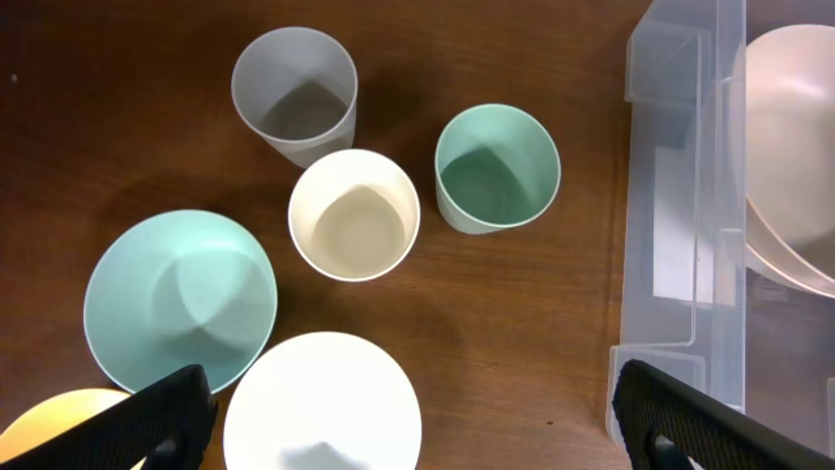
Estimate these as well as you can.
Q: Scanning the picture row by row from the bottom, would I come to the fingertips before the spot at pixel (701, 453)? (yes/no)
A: no
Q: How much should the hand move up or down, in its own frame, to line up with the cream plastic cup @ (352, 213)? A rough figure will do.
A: 2 inches down
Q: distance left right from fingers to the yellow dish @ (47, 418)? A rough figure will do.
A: 9 inches left
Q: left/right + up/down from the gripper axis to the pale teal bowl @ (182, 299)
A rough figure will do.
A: 7 inches left, 4 inches down
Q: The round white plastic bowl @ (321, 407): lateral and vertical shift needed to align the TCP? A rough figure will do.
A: 3 inches left, 7 inches down
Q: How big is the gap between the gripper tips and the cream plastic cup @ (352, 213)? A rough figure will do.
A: 9 inches
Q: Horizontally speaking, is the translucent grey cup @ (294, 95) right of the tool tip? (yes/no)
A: no
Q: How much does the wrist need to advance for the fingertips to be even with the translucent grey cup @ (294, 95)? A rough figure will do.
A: 10 inches
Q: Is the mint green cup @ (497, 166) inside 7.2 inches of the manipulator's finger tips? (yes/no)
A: no
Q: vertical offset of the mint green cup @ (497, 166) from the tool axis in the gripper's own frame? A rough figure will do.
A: 1 inch down
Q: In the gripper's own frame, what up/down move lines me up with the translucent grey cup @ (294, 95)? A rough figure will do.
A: 1 inch up
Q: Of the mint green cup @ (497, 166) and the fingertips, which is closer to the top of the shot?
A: the mint green cup @ (497, 166)
